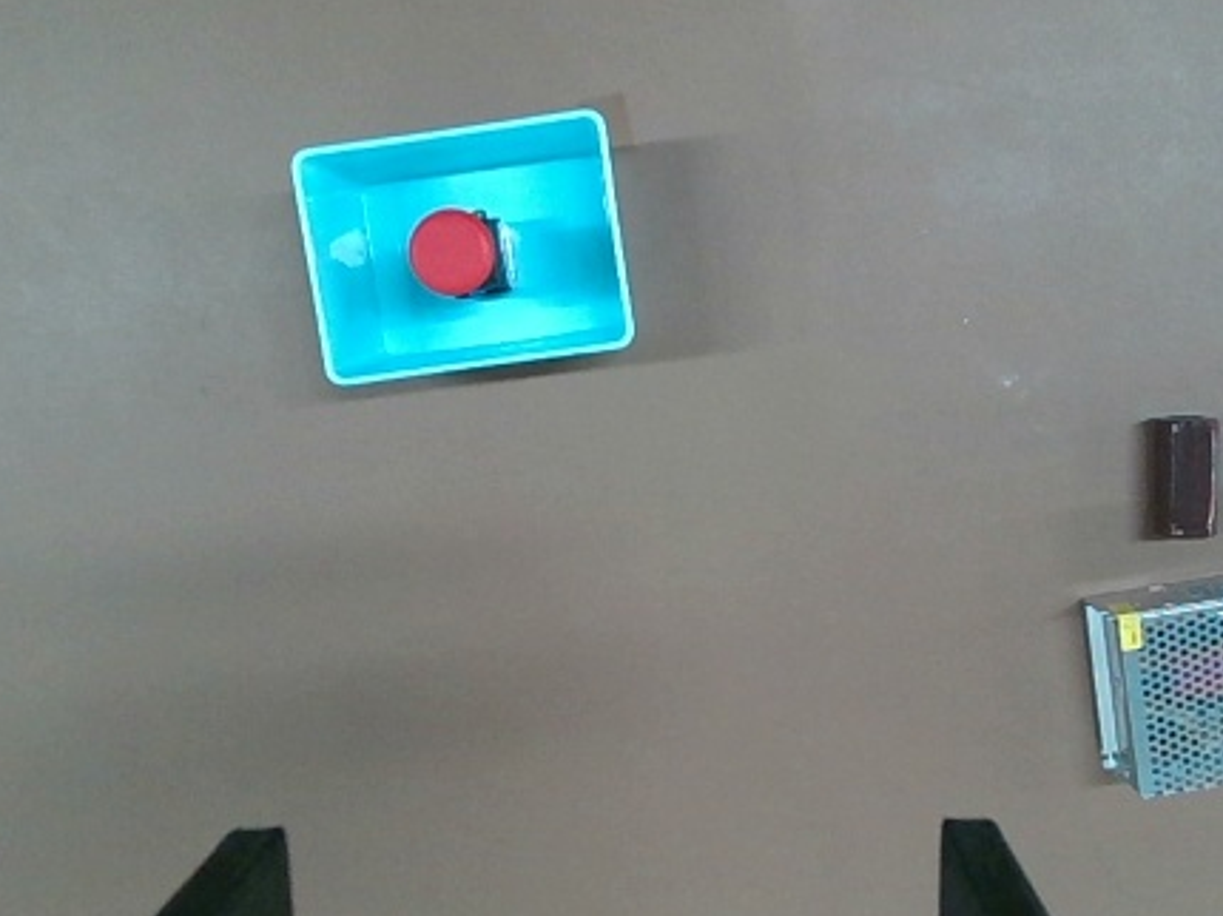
**Question:** Looking at the red button, how wide is it?
A) 3.3 in
B) 1.5 in
C) 0.7 in
**Answer:** B) 1.5 in

**Question:** Estimate the distance from the camera to the red button.
A) 4.3 in
B) 19.1 in
C) 9.1 in
D) 40.3 in
**Answer:** B) 19.1 in

